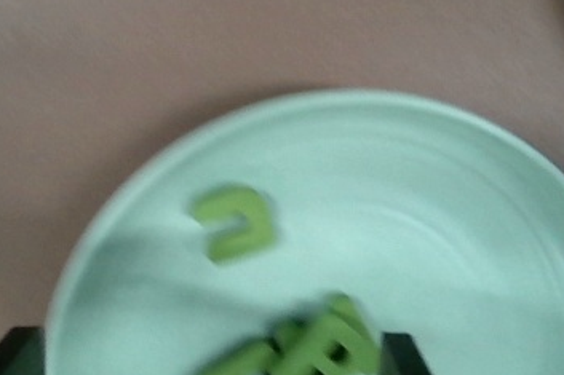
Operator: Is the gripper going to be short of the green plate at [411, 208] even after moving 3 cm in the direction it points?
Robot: Yep
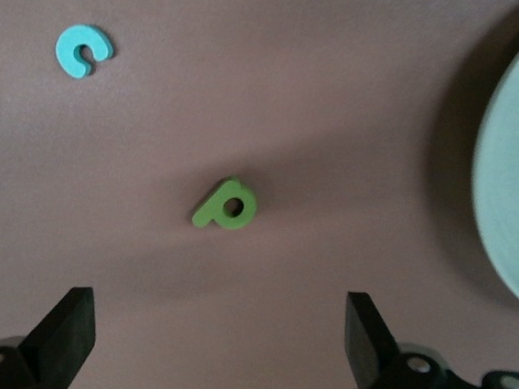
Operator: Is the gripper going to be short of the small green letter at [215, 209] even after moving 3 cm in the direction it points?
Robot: Yep
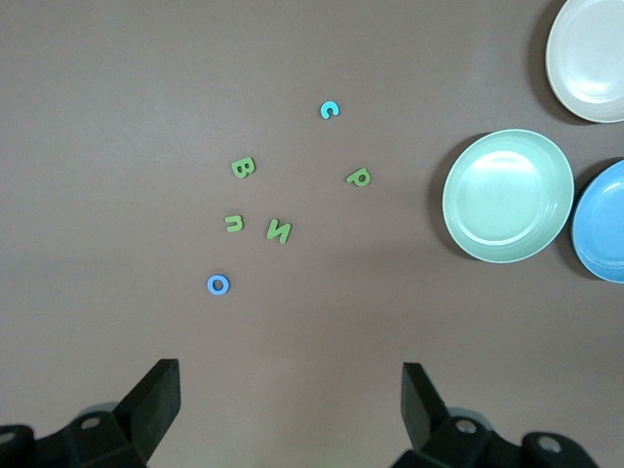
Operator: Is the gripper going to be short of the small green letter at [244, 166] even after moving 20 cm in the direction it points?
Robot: Yep
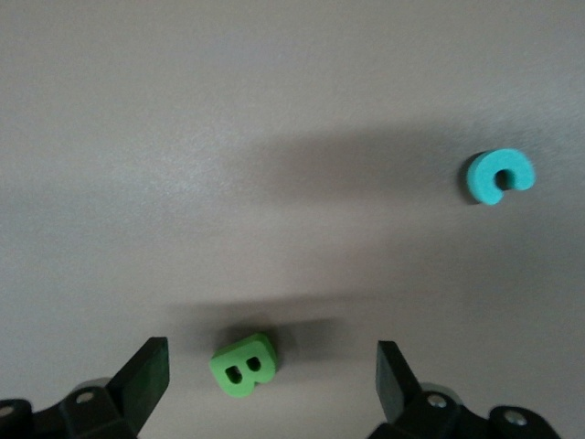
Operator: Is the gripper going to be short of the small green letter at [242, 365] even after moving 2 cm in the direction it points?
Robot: Nope
